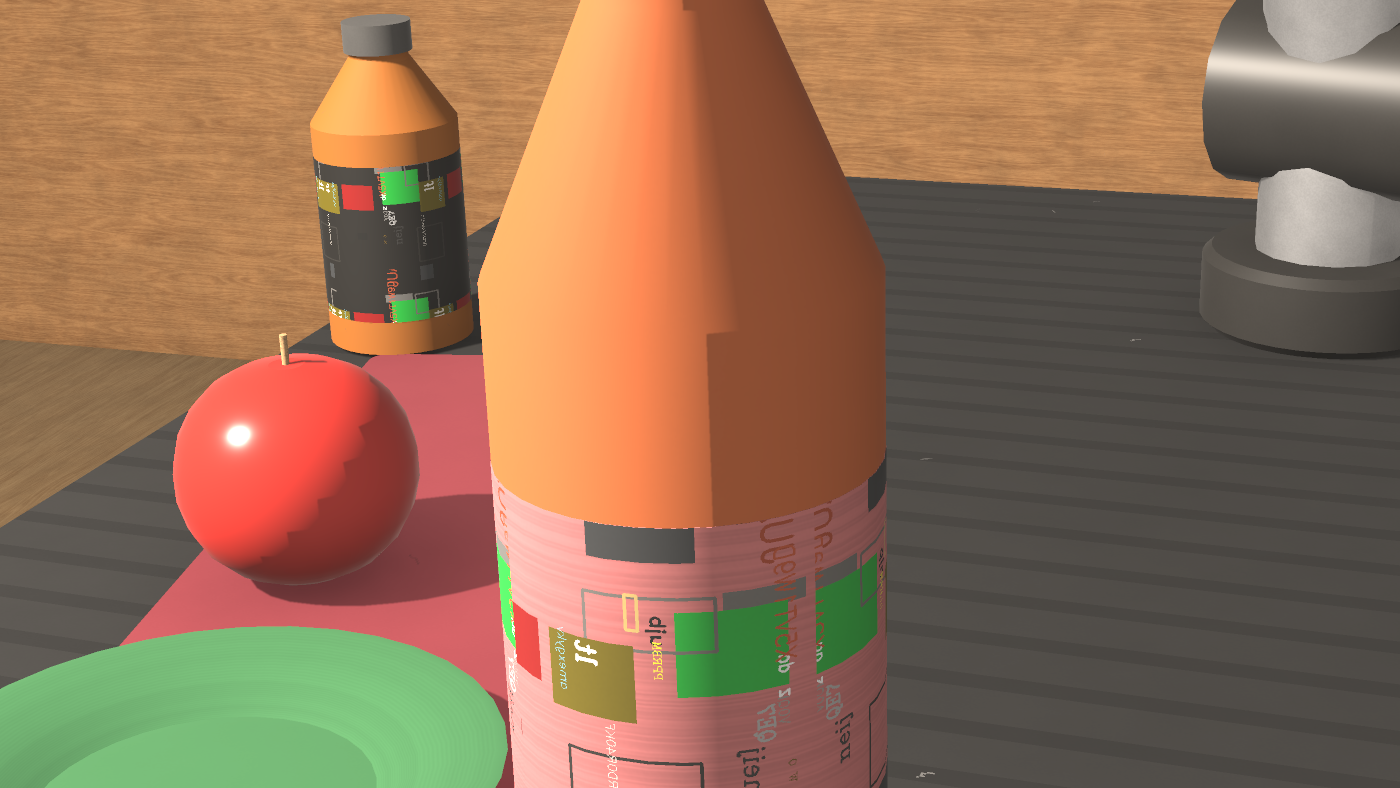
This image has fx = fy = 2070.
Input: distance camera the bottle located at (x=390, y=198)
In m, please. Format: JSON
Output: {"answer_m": 0.894}
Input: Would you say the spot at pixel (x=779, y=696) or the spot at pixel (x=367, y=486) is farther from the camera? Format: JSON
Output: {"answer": "spot at pixel (x=367, y=486)"}
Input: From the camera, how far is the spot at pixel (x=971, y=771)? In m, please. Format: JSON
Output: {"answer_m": 0.575}
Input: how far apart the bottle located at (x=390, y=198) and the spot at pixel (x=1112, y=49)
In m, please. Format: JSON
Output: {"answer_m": 2.372}
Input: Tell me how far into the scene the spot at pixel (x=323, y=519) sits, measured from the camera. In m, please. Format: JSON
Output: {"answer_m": 0.662}
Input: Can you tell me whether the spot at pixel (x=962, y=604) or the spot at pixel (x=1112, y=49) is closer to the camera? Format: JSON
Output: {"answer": "spot at pixel (x=962, y=604)"}
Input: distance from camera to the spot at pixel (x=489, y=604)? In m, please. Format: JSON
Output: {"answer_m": 0.679}
